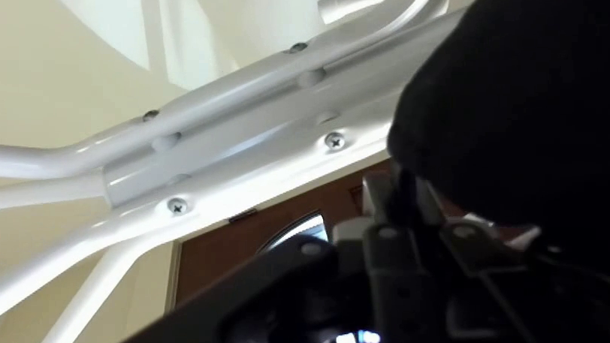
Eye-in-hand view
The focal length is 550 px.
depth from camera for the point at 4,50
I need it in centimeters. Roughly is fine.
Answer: about 148 cm
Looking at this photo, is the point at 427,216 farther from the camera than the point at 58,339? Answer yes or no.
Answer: no
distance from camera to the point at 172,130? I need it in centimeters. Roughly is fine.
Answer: about 27 cm
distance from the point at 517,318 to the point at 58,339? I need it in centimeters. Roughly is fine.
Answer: about 32 cm
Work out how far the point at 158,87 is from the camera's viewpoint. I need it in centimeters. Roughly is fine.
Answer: about 163 cm
